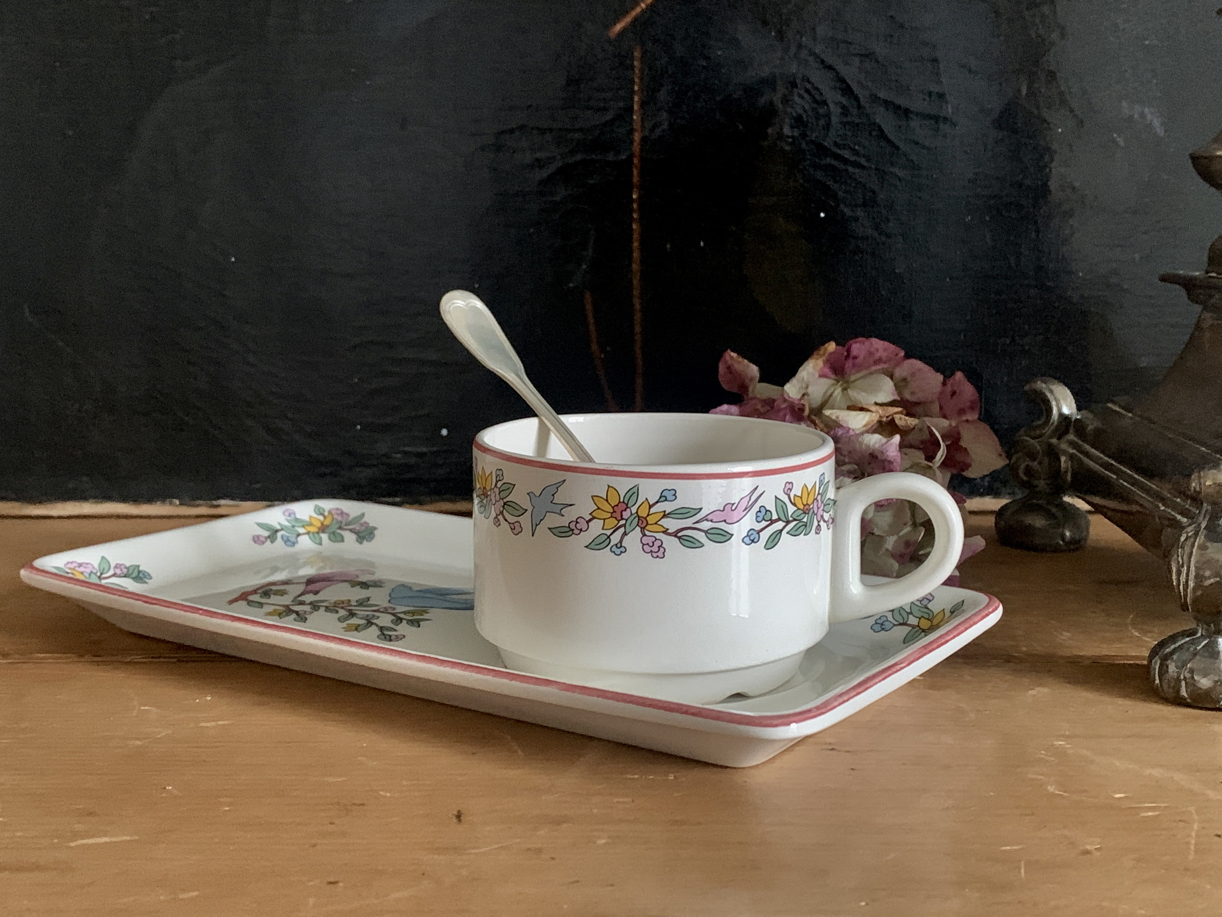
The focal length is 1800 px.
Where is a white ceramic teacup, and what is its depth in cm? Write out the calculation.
Location: (680, 549)
Edges: (478, 553), (962, 545)
Size in the image = √((962 − 478)² + (553 − 545)²) = 484 px
Physical size ≈ 10.4 cm
Depth = focal length × physical size ÷ size in the image = 1800 × 10.4 ÷ 484 = 38.7 cm
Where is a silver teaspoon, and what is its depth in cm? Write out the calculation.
Location: (502, 361)
Edges: (447, 294), (592, 462)
Size in the image = √((592 − 447)² + (462 − 294)²) = 222 px
Physical size ≈ 5.6 cm
Depth = focal length × physical size ÷ size in the image = 1800 × 5.6 ÷ 222 = 45.4 cm
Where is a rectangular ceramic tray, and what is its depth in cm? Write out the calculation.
Location: (431, 640)
Edges: (28, 566), (981, 632)
Size in the image = √((981 − 28)² + (632 − 566)²) = 955 px
Physical size ≈ 23.1 cm
Depth = focal length × physical size ÷ size in the image = 1800 × 23.1 ÷ 955 = 43.5 cm
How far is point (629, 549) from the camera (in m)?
0.378
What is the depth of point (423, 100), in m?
0.570
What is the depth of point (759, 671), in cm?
39.1
